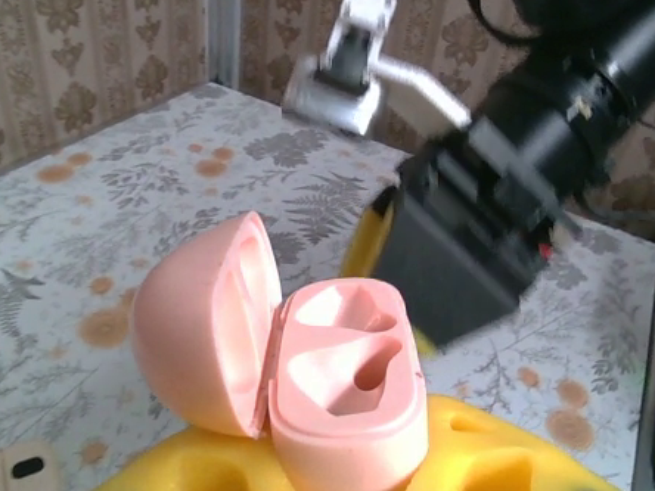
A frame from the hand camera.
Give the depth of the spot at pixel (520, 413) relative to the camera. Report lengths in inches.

Depth: 19.0 in.

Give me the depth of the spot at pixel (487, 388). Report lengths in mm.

That's 500 mm.

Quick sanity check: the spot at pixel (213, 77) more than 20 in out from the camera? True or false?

True

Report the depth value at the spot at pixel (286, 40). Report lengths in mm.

Roughly 907 mm from the viewpoint.

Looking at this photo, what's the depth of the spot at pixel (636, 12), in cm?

I'd say 22.6 cm.

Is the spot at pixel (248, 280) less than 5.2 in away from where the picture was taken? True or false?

True

